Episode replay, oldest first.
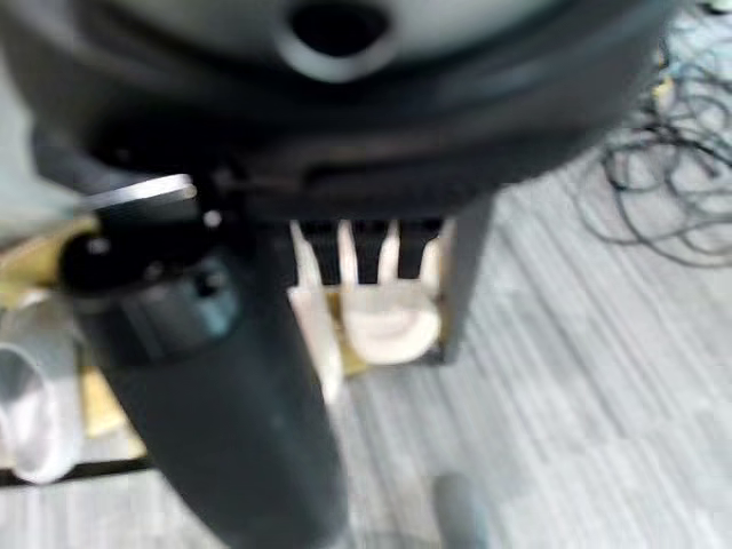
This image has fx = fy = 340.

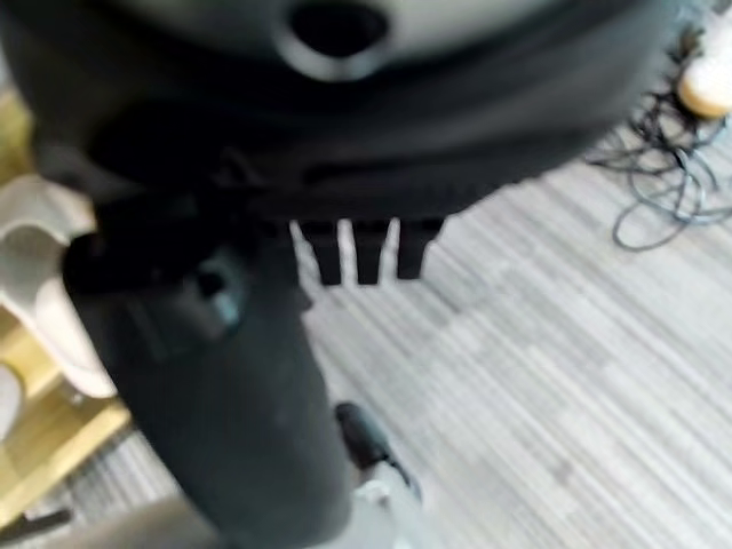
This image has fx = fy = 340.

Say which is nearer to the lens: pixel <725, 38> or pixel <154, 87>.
pixel <154, 87>
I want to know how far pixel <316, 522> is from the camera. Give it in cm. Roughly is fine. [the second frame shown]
15 centimetres
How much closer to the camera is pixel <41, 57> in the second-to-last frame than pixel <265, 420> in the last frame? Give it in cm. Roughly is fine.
6 centimetres
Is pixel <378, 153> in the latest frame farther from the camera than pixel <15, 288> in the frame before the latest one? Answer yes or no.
no
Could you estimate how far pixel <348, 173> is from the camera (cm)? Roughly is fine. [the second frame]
7 centimetres
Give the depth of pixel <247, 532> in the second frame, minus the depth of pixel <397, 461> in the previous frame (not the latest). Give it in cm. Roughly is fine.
-43 centimetres
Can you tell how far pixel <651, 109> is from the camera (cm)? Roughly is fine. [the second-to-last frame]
64 centimetres
